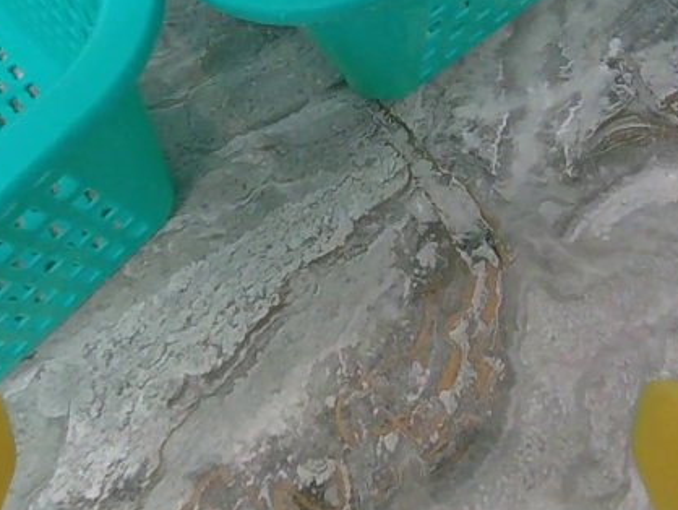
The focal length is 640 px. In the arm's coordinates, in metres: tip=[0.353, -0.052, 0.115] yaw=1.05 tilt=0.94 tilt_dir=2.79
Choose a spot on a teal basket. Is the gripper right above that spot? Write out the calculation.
Teal basket: at (62, 156)
Spot straight below the gripper: (404, 457)
Gap right in the picture ≈ -0.048 m
Gap up in the picture ≈ 0.048 m
Picture right, in the arm's axes = (cos(yaw), sin(yaw)) = (cos(1.05), sin(1.05)) = (0.498, 0.867)
Picture up, in the arm's axes = (-sin(yaw), cos(yaw)) = (-0.867, 0.498)
Move = gap right · picture right + gap up · picture up = -0.048 · (0.498, 0.867) + 0.048 · (-0.867, 0.498) = (-0.066, -0.018) m
Goal = tip + move = (0.353, -0.052) + (-0.066, -0.018) = (0.287, -0.070) m
Length of the move = √((-0.066)² + (-0.018)²) = 0.068 m
Lined up (within 0.02 m)? 0.068 ≥ 0.02, so no
